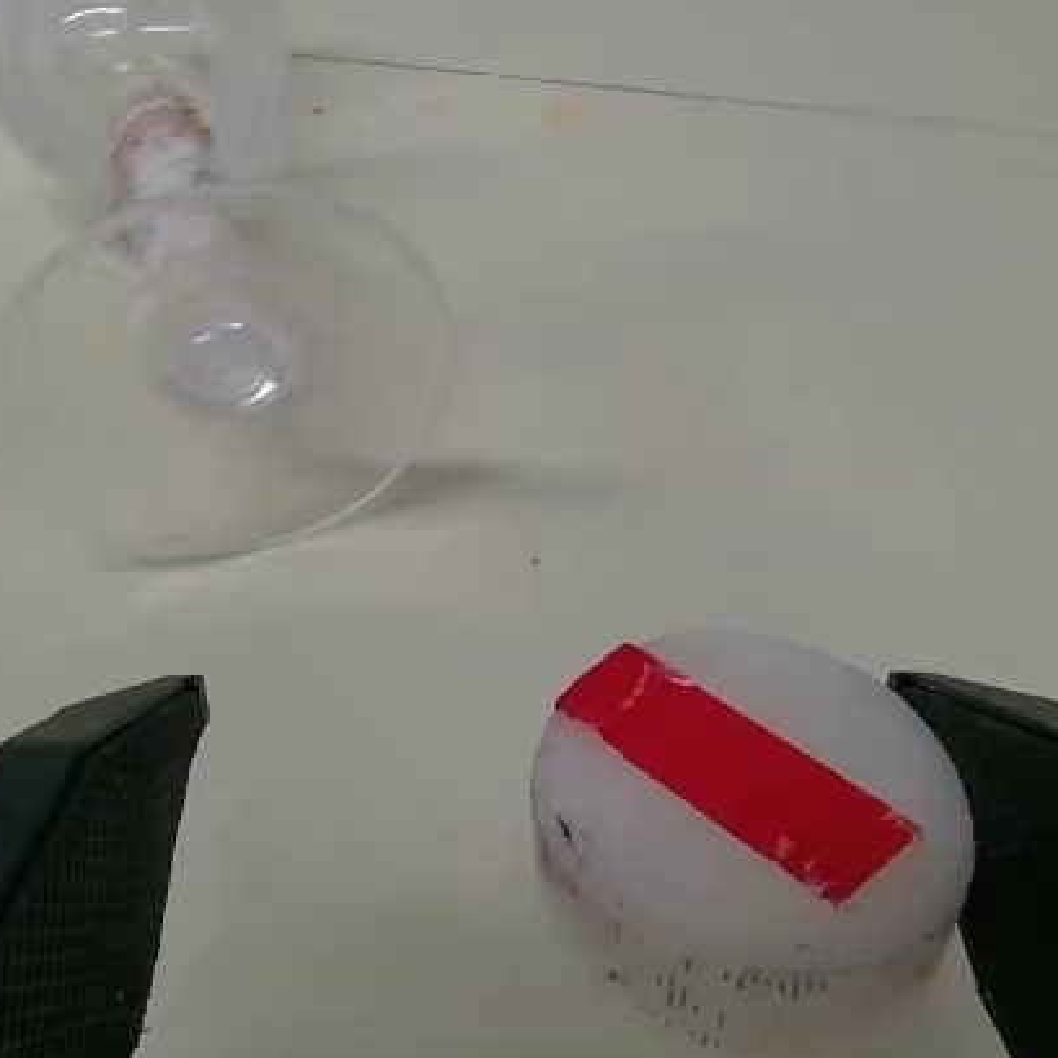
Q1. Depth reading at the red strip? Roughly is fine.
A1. 8 cm.

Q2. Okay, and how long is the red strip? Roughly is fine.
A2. 3 cm.

